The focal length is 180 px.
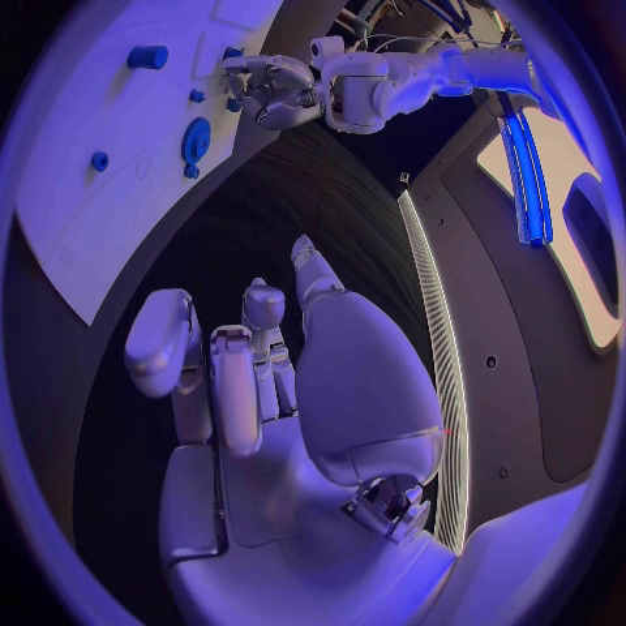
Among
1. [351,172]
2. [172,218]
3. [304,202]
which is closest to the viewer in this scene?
[172,218]

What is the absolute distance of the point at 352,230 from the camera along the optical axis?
1.29 m

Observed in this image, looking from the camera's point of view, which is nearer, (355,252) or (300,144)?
(355,252)

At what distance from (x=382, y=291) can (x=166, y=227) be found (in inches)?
48.78

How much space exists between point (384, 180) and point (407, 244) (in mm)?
1374

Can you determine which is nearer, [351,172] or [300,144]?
[300,144]

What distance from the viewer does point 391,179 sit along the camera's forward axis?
2.65m

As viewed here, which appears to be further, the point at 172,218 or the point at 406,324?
the point at 406,324

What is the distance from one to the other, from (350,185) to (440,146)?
2250mm

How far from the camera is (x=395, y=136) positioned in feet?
7.15

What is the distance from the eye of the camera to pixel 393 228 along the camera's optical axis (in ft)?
6.25

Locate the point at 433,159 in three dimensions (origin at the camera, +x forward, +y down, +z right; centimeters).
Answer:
(219.8, -219.0, 223.1)

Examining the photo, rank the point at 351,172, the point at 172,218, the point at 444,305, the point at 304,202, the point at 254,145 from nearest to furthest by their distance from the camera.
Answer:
the point at 172,218 < the point at 254,145 < the point at 304,202 < the point at 444,305 < the point at 351,172

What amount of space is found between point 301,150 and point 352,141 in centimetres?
159.7

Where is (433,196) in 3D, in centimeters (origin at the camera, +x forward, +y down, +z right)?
(199.6, -138.9, 185.6)

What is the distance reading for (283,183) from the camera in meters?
1.05

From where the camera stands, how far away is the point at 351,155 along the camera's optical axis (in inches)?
92.74

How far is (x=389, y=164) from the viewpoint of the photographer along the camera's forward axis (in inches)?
98.89

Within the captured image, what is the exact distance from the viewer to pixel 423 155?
2.26m

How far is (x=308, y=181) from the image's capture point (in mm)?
1231

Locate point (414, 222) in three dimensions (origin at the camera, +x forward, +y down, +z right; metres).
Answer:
(2.220, -1.090, 1.582)

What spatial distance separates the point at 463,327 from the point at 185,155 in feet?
5.84

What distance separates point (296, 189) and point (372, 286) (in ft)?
2.44
